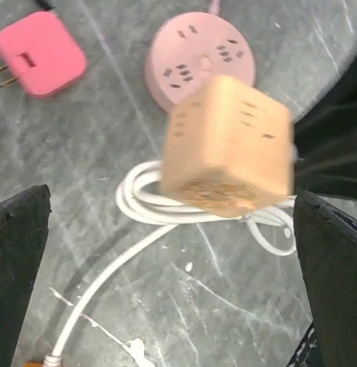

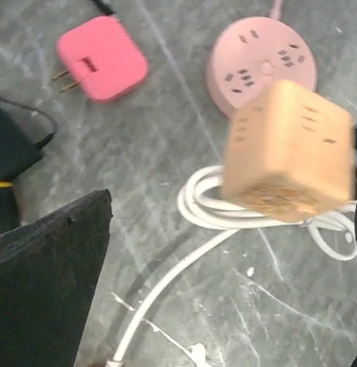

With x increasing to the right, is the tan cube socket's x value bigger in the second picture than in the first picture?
yes
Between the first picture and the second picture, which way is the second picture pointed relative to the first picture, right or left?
left
